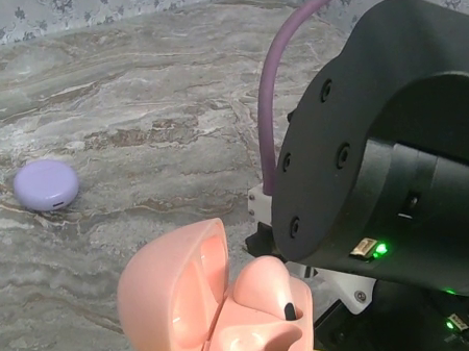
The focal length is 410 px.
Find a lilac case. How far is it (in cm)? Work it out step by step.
Position in the image: (46, 185)
Endpoints: (14, 185), (78, 185)
Size in the image = 78 - 14 = 64 px
True size ~ 4.8 cm
Distance from the camera = focal length * true size / size in the image = 410 * 4.8 / 64 = 30.8 cm
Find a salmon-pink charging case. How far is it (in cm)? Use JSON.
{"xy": [243, 332], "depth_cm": 8.0}
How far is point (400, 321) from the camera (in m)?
0.171
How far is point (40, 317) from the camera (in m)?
0.276
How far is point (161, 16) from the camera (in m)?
0.590
